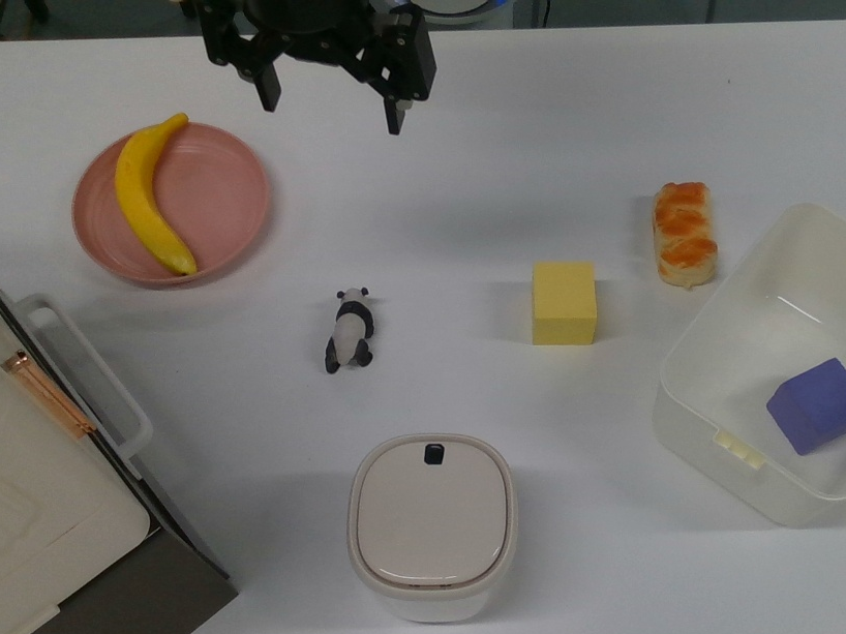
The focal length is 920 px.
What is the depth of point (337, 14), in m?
0.55
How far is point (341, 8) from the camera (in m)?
0.55
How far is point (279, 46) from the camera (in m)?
0.59
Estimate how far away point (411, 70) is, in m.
0.60
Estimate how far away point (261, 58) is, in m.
0.61
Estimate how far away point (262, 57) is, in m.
0.61
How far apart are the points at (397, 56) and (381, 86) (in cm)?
3.5
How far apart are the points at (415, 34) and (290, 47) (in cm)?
8.1
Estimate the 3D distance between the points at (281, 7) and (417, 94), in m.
0.11
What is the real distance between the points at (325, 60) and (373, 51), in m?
0.03
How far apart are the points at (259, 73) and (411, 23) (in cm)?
13.0
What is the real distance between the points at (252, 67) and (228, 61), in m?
0.02
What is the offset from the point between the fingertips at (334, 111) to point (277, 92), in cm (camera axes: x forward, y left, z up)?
-0.1, 4.1, 1.3
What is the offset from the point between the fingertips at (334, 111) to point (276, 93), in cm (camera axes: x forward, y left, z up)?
0.0, 4.2, 1.3
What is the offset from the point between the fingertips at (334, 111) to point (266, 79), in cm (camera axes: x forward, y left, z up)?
-2.5, 4.3, 1.6
